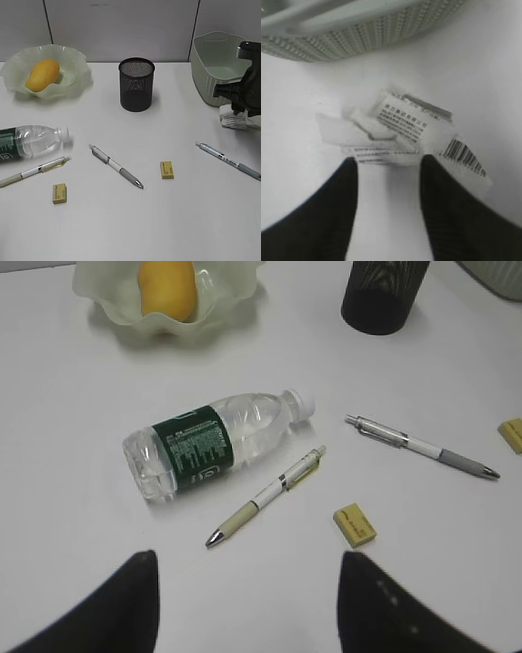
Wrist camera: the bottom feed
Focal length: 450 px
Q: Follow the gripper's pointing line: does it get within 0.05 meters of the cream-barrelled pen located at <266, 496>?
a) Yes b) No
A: b
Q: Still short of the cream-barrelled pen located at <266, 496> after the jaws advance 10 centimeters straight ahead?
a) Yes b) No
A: a
